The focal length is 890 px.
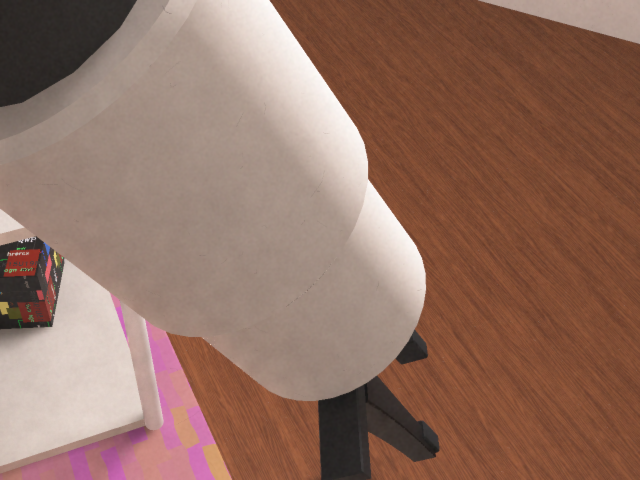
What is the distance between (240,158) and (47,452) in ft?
2.06

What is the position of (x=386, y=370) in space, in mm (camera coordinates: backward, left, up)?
(-1985, -149, -292)

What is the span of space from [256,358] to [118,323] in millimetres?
628

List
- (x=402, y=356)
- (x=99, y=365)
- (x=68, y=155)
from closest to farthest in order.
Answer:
(x=68, y=155) < (x=402, y=356) < (x=99, y=365)

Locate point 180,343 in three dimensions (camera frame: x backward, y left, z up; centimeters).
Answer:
(-203.3, 32.0, -23.7)

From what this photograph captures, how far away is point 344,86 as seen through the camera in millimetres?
2801

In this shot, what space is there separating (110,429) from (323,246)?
1.959ft

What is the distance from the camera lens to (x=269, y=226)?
0.19 m

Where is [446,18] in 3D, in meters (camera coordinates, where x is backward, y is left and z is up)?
(-3.118, -0.444, 0.778)

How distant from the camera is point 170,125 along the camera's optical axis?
0.539 feet

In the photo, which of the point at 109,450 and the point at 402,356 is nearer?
the point at 402,356

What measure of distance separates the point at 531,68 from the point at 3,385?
2421mm

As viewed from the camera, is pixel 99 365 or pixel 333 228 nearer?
pixel 333 228

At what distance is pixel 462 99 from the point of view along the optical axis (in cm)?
275.9

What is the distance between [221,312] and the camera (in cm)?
20.4

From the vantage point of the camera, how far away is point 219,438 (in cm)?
184.9

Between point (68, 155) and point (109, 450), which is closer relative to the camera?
point (68, 155)

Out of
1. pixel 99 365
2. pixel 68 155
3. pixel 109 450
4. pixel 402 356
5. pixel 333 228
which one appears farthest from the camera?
pixel 99 365

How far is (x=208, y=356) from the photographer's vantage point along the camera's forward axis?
6.583 ft

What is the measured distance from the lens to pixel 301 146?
191 millimetres

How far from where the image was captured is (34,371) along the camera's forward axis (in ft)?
2.61

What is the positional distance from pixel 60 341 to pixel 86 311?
41mm
